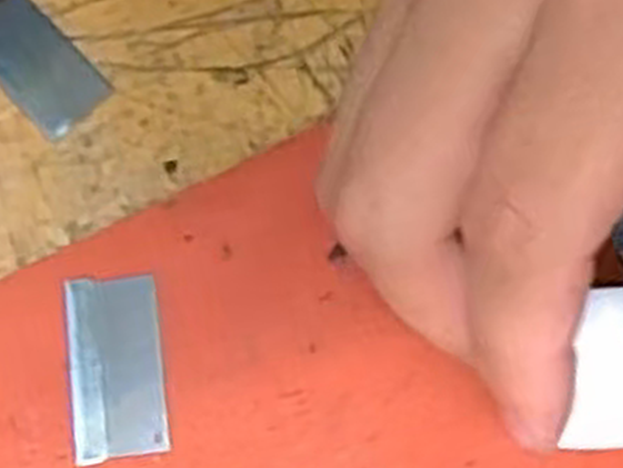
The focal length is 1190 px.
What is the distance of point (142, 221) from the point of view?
259 millimetres

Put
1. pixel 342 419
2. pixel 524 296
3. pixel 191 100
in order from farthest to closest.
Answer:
1. pixel 191 100
2. pixel 342 419
3. pixel 524 296

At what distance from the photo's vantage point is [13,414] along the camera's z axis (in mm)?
242

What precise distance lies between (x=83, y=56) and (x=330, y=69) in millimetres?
57

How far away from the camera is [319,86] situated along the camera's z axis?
27.4 centimetres

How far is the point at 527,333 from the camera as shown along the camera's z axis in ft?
0.601

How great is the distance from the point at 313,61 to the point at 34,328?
8.7cm

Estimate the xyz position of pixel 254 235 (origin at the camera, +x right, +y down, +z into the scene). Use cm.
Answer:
(-1.2, 0.1, 25.3)

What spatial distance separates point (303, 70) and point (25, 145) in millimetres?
65

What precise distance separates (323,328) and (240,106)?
59mm

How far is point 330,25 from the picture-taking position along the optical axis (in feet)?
0.918

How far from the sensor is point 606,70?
0.170m

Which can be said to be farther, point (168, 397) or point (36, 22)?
point (36, 22)

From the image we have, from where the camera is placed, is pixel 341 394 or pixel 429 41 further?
pixel 341 394

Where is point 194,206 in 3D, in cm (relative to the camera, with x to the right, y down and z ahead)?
(-2.5, -0.6, 25.9)

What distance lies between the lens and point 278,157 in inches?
10.27

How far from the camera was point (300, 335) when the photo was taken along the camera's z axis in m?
0.244

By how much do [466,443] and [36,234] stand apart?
0.343 feet

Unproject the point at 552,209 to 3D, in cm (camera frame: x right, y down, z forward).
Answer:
(3.5, -0.4, 17.4)

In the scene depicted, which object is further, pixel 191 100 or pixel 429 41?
pixel 191 100

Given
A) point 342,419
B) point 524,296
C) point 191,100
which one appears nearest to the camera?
point 524,296

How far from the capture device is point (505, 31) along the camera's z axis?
183mm
